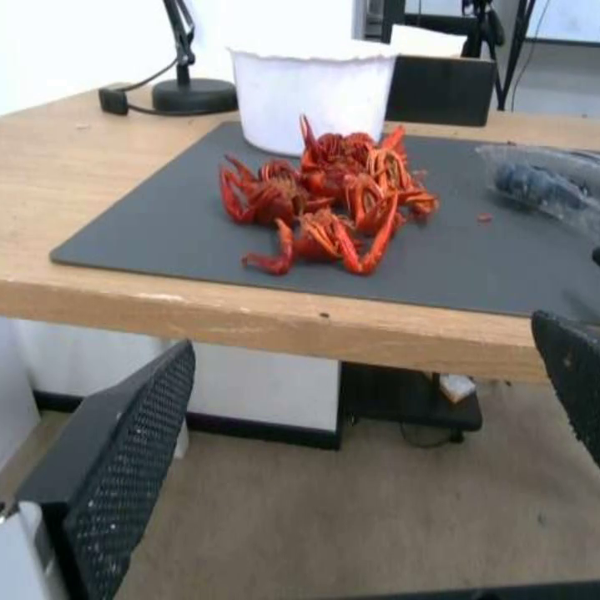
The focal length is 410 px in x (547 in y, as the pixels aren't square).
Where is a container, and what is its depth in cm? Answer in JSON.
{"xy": [336, 83], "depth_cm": 45.2}
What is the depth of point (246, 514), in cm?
105.6
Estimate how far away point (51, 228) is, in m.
0.337
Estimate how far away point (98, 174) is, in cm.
44.0
